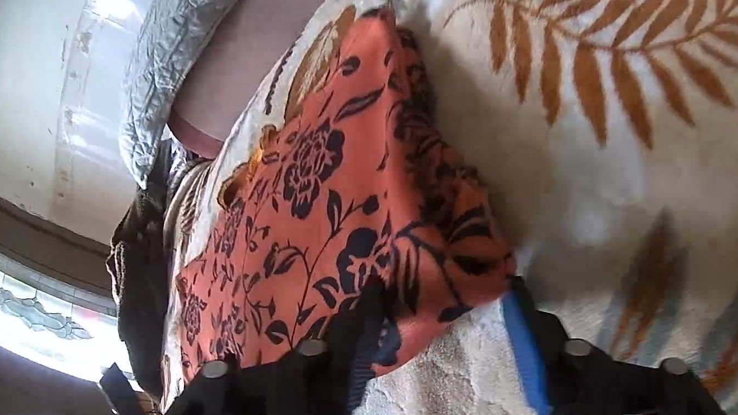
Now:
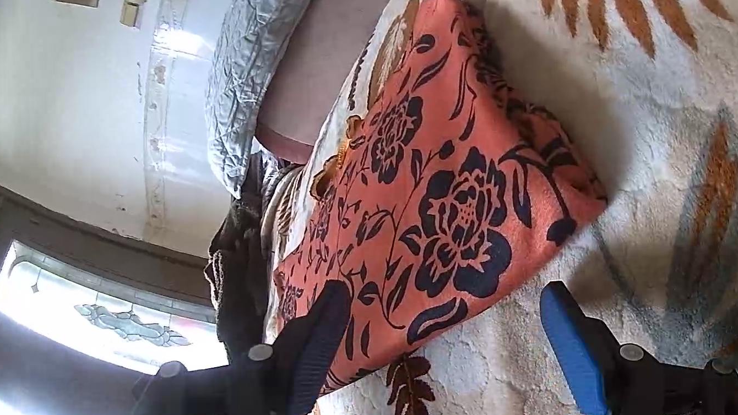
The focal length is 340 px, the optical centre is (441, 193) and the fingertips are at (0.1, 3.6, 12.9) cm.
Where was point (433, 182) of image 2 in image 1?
[355, 237]
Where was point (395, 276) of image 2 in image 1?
[307, 323]
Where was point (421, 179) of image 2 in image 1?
[340, 229]
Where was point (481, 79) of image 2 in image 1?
[398, 134]
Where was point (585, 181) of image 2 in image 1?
[496, 258]
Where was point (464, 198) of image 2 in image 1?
[383, 263]
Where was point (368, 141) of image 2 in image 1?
[282, 162]
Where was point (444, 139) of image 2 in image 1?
[368, 191]
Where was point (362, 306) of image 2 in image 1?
[270, 343]
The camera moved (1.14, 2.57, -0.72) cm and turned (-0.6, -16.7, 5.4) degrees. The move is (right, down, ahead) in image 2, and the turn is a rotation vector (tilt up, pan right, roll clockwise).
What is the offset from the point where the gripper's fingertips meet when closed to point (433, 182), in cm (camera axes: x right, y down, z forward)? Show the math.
In image 1: (355, 237)
Lens distortion: small
Corrected for the turn = (355, 237) rotated by (0.6, 16.7, -5.4) degrees = (460, 235)
Shift in y = 235 − 182 = 53 px
Pixels from centre = 235 − 193 = 42 px
Depth = (focal length × move down − pixels from centre × move ahead) ÷ shift = (340 × 2.57 − 42 × (-0.72)) ÷ 53 = (873.8 − (-30.24)) ÷ 53 = 904.04 ÷ 53 = 17.1 cm
Right of the camera = (x − centre x) × depth ÷ focal length = (433 − 441) × 17.1 ÷ 340 = -0.4 cm
Down from the camera = (y − centre y) × depth ÷ focal length = (182 − 193) × 17.1 ÷ 340 = -0.6 cm
Offset = (right, down, depth) − fingertips = (-0.4, -0.6, 17.1) − (0.1, 3.6, 12.9) = (-0.5, -4.2, 4.2) cm
Between the fingers? no
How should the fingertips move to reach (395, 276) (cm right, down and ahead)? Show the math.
In image 1: (307, 323)
Lens distortion: too large to triangulate
Depth by eye ≈ 19.1 cm
Right of the camera ≈ -2.7 cm
Down from the camera ≈ 4.8 cm
Offset = (right, down, depth) − fingertips = (-2.7, 4.8, 19.1) − (0.1, 3.6, 12.9) = (-2.8, 1.2, 6.2) cm
Between the fingers? no
